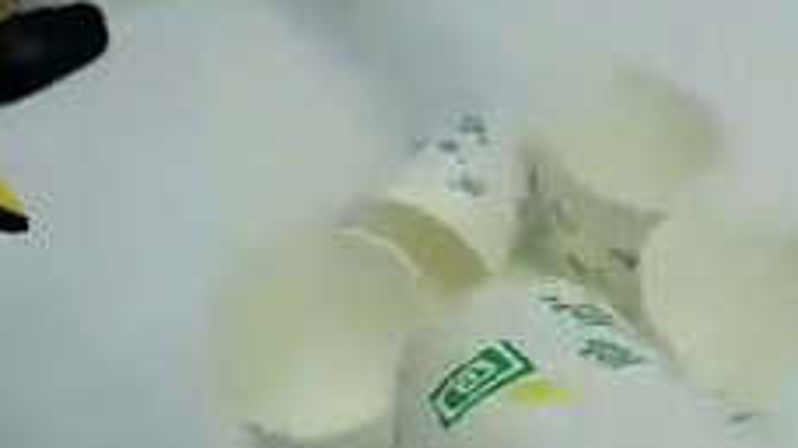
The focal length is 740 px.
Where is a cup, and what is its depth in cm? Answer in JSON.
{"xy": [624, 141], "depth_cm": 26.9}
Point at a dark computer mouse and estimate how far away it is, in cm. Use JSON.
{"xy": [33, 47], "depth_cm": 43.0}
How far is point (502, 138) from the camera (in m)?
0.307
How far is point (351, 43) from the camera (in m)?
0.444
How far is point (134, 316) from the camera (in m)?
0.319
